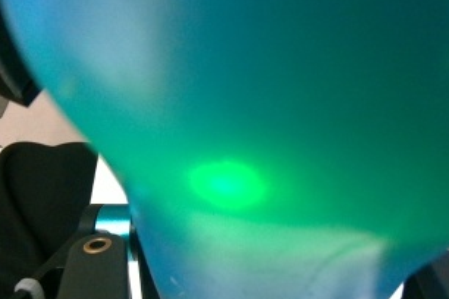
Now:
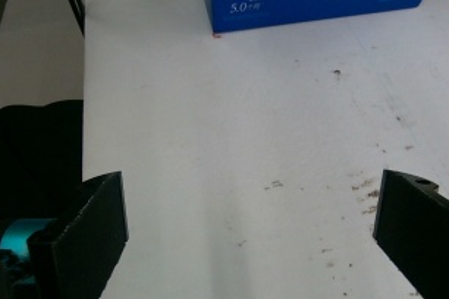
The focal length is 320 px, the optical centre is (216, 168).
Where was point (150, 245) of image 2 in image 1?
out of view
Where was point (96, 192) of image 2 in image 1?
on the gripper
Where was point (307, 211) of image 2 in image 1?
out of view
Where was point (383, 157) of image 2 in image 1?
out of view
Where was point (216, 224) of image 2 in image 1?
out of view
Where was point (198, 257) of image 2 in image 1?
out of view
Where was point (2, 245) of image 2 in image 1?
on the gripper
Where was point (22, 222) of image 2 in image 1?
on the gripper
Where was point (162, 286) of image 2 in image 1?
out of view
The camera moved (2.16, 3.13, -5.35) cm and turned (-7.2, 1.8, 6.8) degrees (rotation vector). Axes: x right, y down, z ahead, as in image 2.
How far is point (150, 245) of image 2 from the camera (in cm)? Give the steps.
Same point in image 1: out of view, so can't triangulate
Depth ≈ 24.5 cm
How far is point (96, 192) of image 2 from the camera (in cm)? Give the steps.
Same point in image 1: it moves with the camera, so can't triangulate
Depth ≈ 8.3 cm
